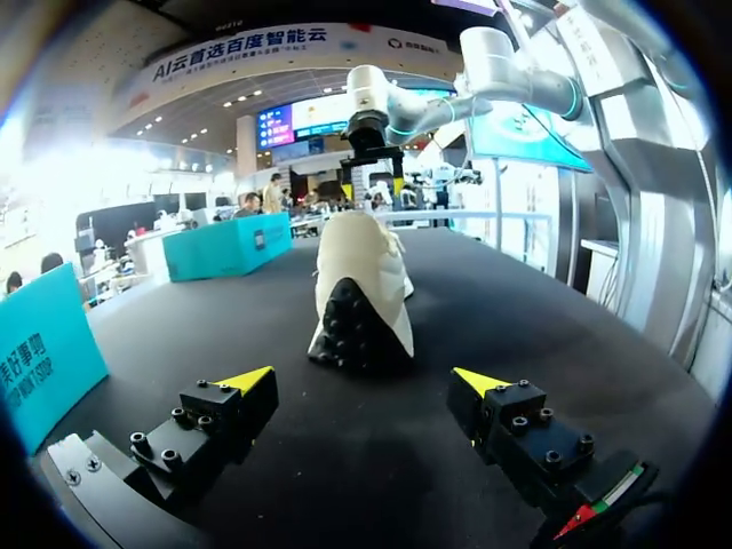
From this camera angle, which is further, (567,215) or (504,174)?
(504,174)

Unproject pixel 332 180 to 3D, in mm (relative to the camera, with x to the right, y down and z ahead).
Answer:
(-792, -2492, 5644)

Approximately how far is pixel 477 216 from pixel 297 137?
5572 millimetres

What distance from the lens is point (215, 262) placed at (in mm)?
534

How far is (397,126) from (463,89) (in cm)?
34.9

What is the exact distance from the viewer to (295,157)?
18.840 ft

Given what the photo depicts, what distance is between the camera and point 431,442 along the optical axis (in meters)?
0.115

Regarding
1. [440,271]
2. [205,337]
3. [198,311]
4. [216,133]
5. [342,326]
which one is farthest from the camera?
[216,133]

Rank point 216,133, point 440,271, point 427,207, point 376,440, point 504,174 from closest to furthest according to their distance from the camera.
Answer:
point 376,440 < point 440,271 < point 427,207 < point 504,174 < point 216,133

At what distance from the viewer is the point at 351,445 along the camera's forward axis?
12.0cm

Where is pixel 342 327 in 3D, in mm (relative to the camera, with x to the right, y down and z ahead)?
(-15, 34, 171)

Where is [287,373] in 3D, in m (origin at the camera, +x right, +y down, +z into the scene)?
(-0.066, 0.080, 0.190)

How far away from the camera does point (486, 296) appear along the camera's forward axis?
0.309 m

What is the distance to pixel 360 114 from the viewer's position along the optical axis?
42.4cm

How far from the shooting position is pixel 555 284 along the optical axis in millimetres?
317

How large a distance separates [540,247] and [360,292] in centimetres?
333.8

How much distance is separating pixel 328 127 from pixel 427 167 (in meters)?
4.119

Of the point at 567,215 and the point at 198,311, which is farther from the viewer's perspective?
the point at 567,215

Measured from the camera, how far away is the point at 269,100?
4.938 metres

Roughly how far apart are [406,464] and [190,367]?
8.64 inches

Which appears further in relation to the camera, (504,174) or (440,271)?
(504,174)

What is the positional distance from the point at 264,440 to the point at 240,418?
0.244 ft

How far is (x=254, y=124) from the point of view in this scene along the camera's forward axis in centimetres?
545.8
